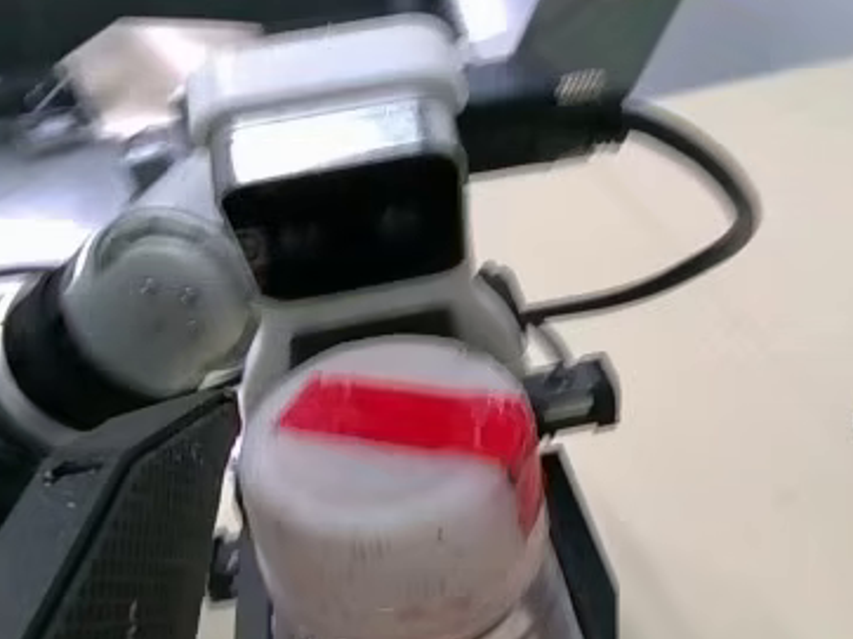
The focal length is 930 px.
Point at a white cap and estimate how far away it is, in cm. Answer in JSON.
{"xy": [387, 460], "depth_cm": 9.8}
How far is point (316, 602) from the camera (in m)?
0.101
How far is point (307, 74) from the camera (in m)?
0.146
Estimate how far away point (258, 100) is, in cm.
14.3
